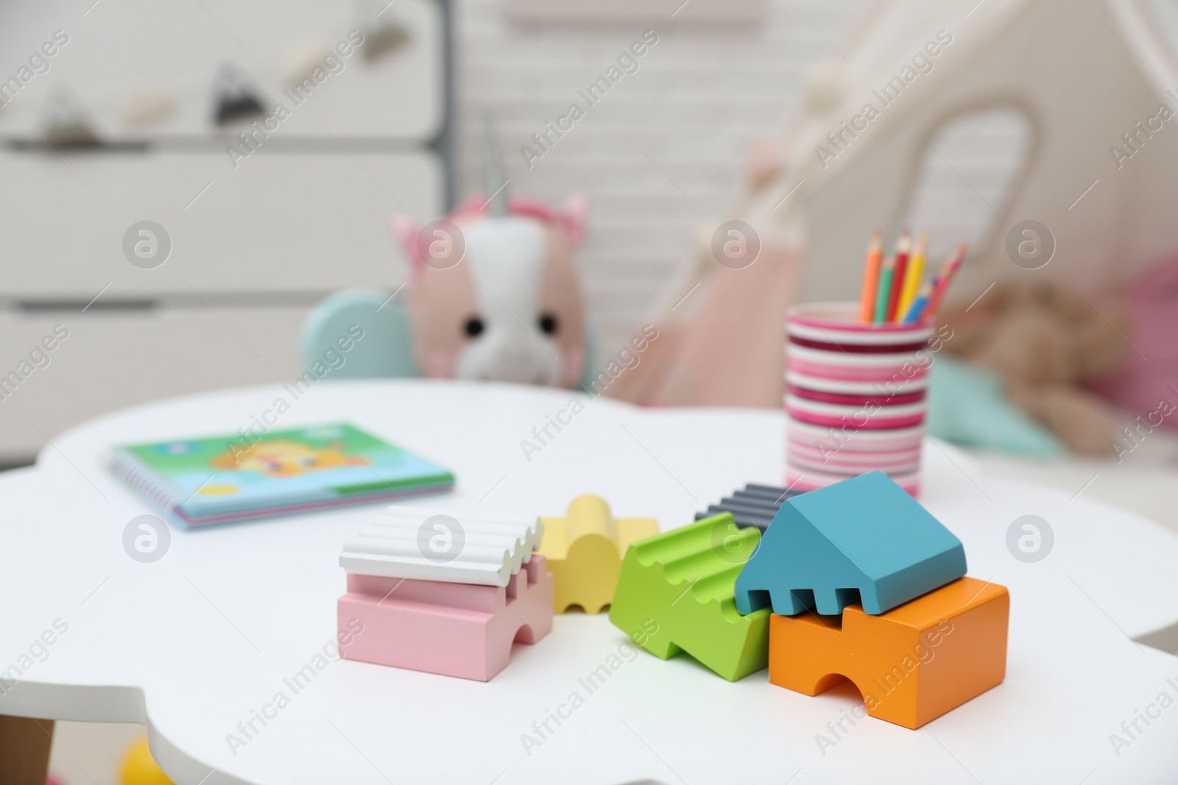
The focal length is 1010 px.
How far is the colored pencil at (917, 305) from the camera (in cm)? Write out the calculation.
Opposite edges: (932, 280), (908, 324)
True span across the view ≈ 3.8 cm
Apparent span = √((932 − 908)² + (324 − 280)²) = 50 px
Distance = focal length × true span ÷ apparent span = 1010 × 3.8 ÷ 50 = 76.8 cm
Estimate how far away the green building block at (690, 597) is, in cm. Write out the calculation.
Opposite edges: (727, 512), (728, 681)
True span across the view ≈ 8.6 cm
Apparent span = √((728 − 727)² + (681 − 512)²) = 169 px
Distance = focal length × true span ÷ apparent span = 1010 × 8.6 ÷ 169 = 51.4 cm
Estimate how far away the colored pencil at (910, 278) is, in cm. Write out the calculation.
Opposite edges: (921, 233), (901, 323)
True span across the view ≈ 7.1 cm
Apparent span = √((921 − 901)² + (323 − 233)²) = 92 px
Distance = focal length × true span ÷ apparent span = 1010 × 7.1 ÷ 92 = 77.9 cm
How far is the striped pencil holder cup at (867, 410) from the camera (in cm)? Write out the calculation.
Opposite edges: (833, 303), (833, 484)
True span across the view ≈ 13.7 cm
Apparent span = 484 − 303 = 181 px
Distance = focal length × true span ÷ apparent span = 1010 × 13.7 ÷ 181 = 76.4 cm
